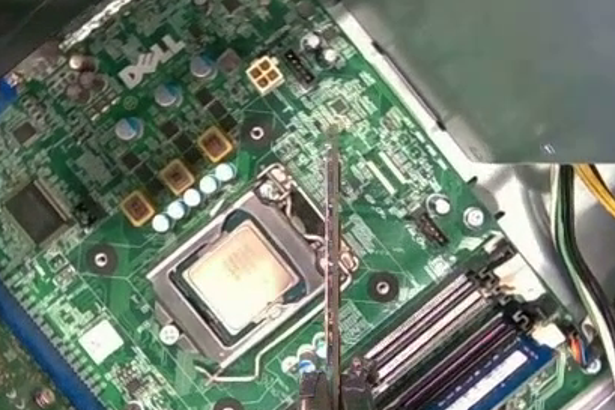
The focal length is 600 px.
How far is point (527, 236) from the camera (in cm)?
23.8
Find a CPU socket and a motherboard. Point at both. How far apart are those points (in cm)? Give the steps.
CPU socket: at (247, 272), depth ≈ 21.9 cm
Motherboard: at (77, 275), depth ≈ 22.4 cm
Offset across the image ≈ 6.5 cm
Depth offset = 22.4 - 21.9 = 0.5 cm
Straight-line distance = √(offset across the image² + depth offset²) = √(6.5² + 0.5²) = 6.5 cm
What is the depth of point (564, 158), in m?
0.157
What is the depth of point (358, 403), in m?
0.127
